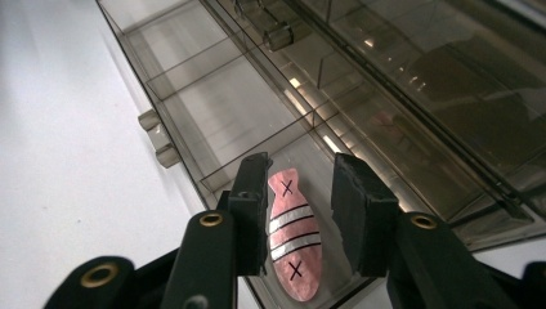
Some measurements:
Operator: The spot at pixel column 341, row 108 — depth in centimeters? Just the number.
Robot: 11.4
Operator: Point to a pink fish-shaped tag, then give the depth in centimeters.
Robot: column 294, row 243, 10.0 centimeters
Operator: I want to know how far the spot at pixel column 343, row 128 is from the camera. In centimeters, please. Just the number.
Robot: 15.0
